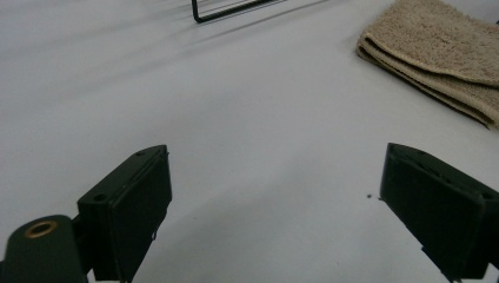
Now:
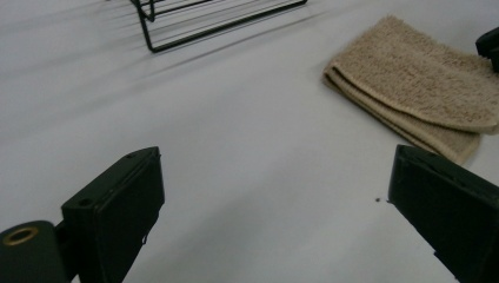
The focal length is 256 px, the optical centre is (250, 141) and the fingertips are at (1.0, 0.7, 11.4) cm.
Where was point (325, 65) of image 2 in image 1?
[358, 37]
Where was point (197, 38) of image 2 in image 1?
[240, 9]
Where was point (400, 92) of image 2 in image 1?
[437, 57]
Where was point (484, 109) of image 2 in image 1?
out of view
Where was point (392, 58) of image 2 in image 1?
[422, 27]
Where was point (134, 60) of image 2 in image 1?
[181, 29]
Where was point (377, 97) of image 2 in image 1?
[413, 63]
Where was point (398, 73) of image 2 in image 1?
[431, 40]
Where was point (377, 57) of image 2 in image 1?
[407, 26]
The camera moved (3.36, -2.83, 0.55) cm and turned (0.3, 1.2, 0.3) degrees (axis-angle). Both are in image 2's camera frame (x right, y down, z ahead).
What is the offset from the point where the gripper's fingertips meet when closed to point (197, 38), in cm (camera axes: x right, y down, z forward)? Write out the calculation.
Same point in image 1: (240, 9)
Lens distortion: small
Without the rotation = (240, 9) rotated by (-0.3, -1.2, -0.3) degrees = (234, 11)
Disparity in x = 234 - 197 = 37 px
Pixels from centre = 234 - 250 = -16 px
Depth = (focal length * move right - pixels from centre * move ahead) / disparity = (256 * 3.36 - (-16) * 0.55) / 37 = (860.16 - (-8.8)) / 37 = 868.96 / 37 = 23.5 cm
Right of the camera = (x - centre x) * depth / focal length = (197 - 250) * 23.5 / 256 = -4.9 cm
Down from the camera = (y - centre y) * depth / focal length = (38 - 141) * 23.5 / 256 = -9.5 cm
From the fingertips = (right, down, depth) - fingertips = (-4.9, -9.5, 23.5) - (1.0, 0.7, 11.4) = (-5.9, -10.2, 12.1) cm
Between the fingers? no
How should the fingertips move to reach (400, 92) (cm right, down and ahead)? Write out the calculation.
Same point in image 1: (437, 57)
Lens distortion: small
Without the rotation = (437, 57) rotated by (-0.3, -1.2, -0.3) degrees = (428, 59)
Disparity in y = 59 - 92 = -33 px
Pixels from centre = 59 - 141 = -82 px
Depth = (focal length * move down - pixels from centre * move ahead) / disparity = (256 * (-2.83) - (-82) * 0.55) / (-33) = (-724.48 - (-45.1)) / (-33) = -679.38 / (-33) = 20.6 cm
Right of the camera = (x - centre x) * depth / focal length = (400 - 250) * 20.6 / 256 = 12.1 cm
Down from the camera = (y - centre y) * depth / focal length = (92 - 141) * 20.6 / 256 = -3.9 cm
From the fingertips = (right, down, depth) - fingertips = (12.1, -3.9, 20.6) - (1.0, 0.7, 11.4) = (11.1, -4.6, 9.2) cm
Between the fingers? no
